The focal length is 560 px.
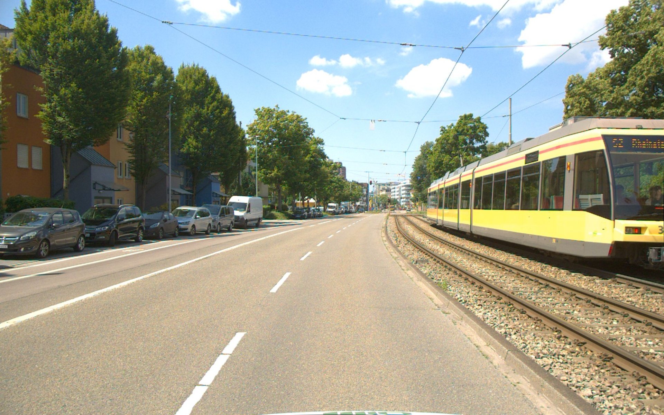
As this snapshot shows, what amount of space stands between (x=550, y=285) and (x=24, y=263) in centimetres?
1546

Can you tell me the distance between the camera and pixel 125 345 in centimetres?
605

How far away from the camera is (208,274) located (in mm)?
12415

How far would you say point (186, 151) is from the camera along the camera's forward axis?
49.0m

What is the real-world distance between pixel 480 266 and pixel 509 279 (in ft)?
8.70

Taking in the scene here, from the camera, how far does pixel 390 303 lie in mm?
8944

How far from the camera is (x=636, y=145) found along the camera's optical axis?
11.5 m

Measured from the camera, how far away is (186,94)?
49.0m

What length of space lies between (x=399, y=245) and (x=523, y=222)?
20.8 ft

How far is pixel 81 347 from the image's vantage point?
5966 millimetres

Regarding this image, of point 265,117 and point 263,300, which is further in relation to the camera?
point 265,117

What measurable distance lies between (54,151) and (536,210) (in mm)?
29241

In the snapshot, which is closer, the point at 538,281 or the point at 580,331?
the point at 580,331

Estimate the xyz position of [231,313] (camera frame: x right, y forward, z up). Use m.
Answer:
(-1.51, 7.96, -1.48)

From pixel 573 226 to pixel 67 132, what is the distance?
82.7 ft

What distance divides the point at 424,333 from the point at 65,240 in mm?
17166

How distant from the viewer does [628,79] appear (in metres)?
37.2

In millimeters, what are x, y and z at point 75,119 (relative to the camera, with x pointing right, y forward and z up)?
(-13292, 28360, 4077)

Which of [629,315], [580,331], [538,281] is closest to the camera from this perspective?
[580,331]

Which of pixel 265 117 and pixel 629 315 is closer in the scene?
pixel 629 315

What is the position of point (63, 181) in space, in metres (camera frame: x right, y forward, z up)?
(-16.55, 33.76, 1.33)

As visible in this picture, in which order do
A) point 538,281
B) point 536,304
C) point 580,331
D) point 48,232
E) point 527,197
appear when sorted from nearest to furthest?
point 580,331 < point 536,304 < point 538,281 < point 527,197 < point 48,232

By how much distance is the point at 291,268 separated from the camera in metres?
13.8
